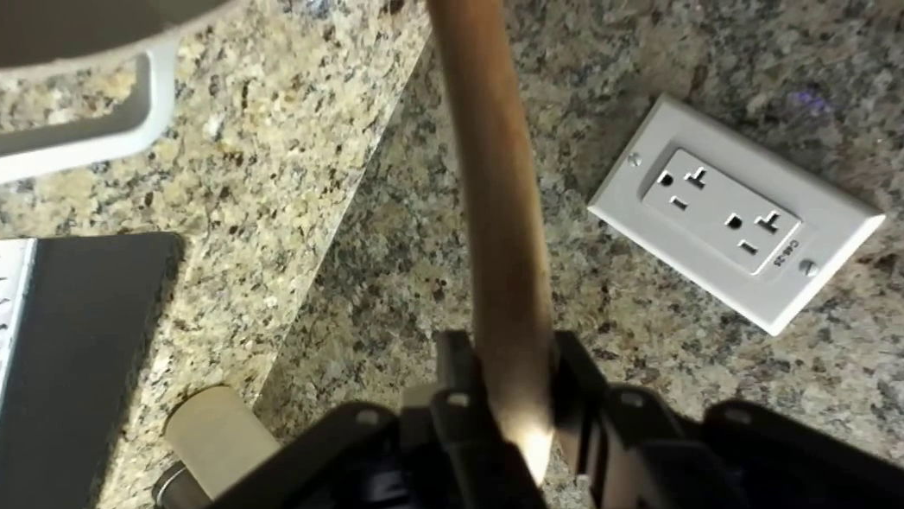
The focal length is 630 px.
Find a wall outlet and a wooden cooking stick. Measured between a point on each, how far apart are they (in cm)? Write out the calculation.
Wall outlet: pixel (749, 225), depth: about 30.1 cm
Wooden cooking stick: pixel (511, 290), depth: about 15.1 cm
Gap in the image plane: about 14.5 cm
Depth gap = 30.1 - 15.1 = 15.0 cm
Distance = sqrt(gap in the image plane^2 + depth gap^2) = sqrt(14.5^2 + 15.0^2) = 20.9 cm
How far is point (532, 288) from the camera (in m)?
0.152
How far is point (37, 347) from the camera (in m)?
0.506
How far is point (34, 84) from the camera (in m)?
0.250
